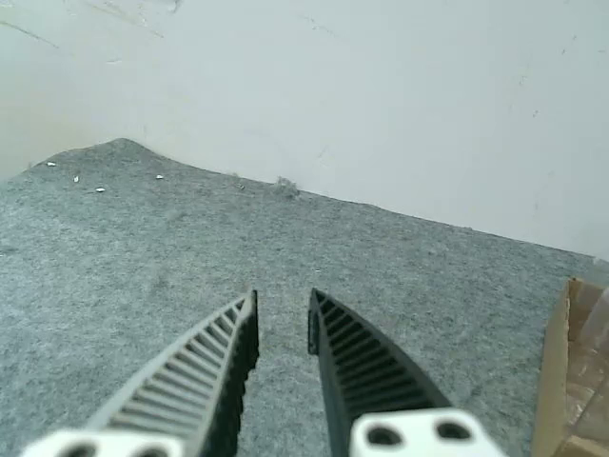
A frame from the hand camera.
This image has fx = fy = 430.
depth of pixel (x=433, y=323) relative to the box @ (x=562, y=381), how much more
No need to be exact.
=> 8 cm
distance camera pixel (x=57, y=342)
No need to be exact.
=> 27 cm
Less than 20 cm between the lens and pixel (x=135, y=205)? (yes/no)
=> No
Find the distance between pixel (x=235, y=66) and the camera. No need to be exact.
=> 43 cm
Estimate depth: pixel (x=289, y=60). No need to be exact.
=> 41 cm
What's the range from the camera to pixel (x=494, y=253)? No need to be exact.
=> 39 cm
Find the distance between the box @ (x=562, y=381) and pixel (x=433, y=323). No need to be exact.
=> 9 cm
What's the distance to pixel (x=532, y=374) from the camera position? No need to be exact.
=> 28 cm
